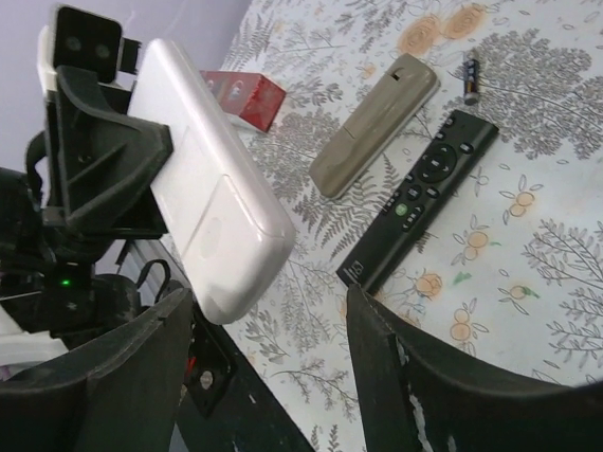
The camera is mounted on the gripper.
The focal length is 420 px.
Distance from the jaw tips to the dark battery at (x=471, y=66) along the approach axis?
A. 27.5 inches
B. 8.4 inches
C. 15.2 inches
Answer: B
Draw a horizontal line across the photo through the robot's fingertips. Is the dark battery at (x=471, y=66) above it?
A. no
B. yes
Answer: B
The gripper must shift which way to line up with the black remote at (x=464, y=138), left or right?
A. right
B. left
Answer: A
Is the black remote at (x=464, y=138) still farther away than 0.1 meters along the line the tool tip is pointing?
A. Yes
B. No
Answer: A
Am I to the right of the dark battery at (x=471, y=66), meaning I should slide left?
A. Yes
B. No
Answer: B
